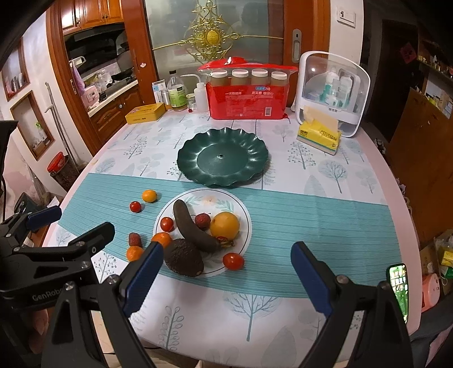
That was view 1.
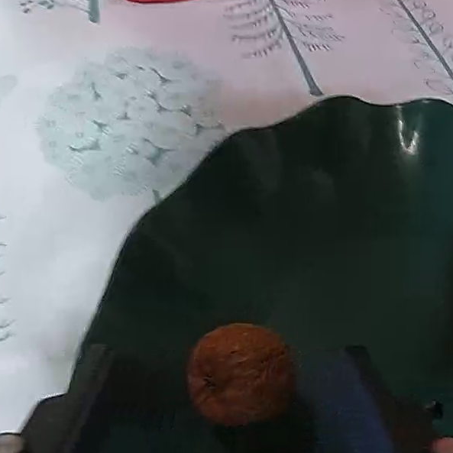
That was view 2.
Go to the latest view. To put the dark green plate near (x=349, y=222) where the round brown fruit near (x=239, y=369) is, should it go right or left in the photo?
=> left
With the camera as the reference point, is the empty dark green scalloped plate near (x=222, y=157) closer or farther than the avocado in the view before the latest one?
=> farther
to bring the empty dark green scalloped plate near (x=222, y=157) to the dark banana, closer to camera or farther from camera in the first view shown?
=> closer
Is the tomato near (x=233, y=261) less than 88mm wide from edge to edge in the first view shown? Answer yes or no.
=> yes
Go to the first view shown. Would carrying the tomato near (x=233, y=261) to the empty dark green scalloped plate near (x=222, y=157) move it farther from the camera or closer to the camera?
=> farther
